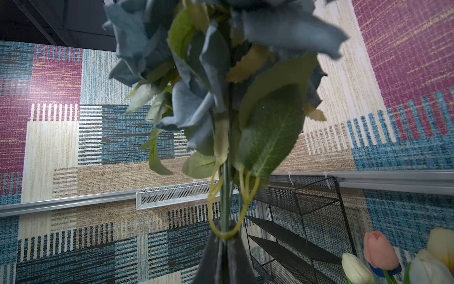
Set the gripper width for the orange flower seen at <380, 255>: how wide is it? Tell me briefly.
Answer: It's about 3.7 centimeters across.
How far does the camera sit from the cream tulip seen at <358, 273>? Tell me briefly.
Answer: 23.1 centimeters or so.
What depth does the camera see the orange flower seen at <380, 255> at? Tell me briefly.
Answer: The orange flower seen at <380, 255> sits about 20.9 centimeters away.
